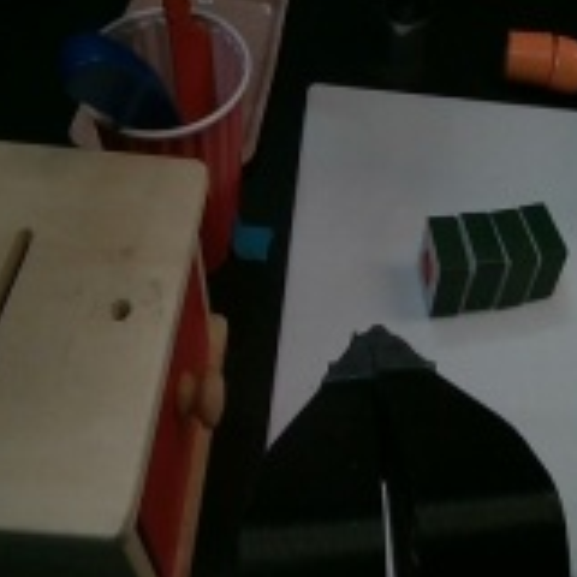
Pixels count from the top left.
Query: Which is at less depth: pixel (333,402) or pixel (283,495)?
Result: pixel (283,495)
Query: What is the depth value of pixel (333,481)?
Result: 8.6 centimeters
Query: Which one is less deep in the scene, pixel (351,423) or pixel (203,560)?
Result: pixel (203,560)
